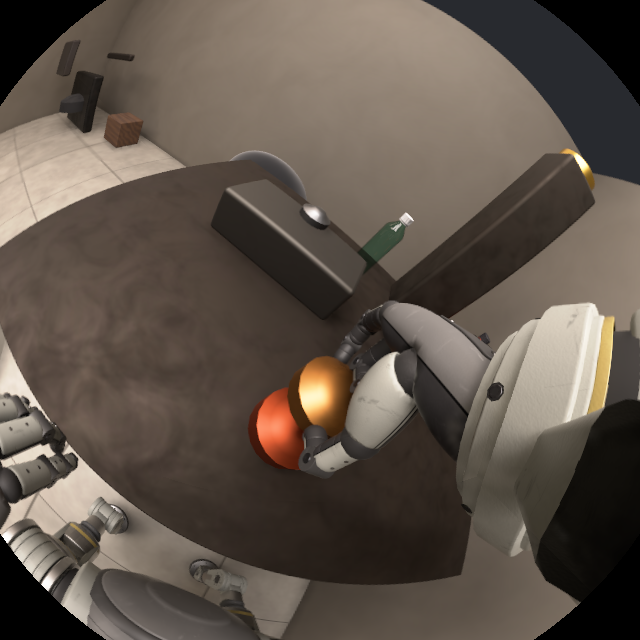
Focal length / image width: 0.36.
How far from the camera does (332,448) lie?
91mm

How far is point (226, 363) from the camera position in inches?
9.51

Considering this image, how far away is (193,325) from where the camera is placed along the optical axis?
23.9 cm

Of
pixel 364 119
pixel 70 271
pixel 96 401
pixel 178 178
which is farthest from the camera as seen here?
pixel 364 119

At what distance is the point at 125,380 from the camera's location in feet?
0.532

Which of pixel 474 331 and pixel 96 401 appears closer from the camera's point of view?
pixel 96 401

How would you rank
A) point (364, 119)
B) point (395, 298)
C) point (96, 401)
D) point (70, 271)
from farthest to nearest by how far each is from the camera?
point (364, 119)
point (395, 298)
point (70, 271)
point (96, 401)

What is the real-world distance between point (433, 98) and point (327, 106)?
0.543 m

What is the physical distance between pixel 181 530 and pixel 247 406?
0.501ft

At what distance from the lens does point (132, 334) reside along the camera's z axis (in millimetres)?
187

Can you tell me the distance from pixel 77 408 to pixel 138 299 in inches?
5.49

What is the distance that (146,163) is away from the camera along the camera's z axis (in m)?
1.050

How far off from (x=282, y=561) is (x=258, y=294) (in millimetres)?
340

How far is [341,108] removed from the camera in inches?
32.75

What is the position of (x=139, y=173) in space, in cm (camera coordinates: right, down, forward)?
(-118.5, -96.2, 97.5)

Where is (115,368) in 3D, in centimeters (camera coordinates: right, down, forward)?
(-19.9, 4.7, 16.0)

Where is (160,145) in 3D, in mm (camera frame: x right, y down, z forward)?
(-1308, -1431, 1192)

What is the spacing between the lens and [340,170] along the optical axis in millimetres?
1055

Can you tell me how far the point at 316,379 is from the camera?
0.433ft

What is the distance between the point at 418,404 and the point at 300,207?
15.06 inches

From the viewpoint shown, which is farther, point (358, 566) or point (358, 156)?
point (358, 156)

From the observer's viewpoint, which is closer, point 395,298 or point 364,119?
point 395,298

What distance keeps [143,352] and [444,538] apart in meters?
0.571
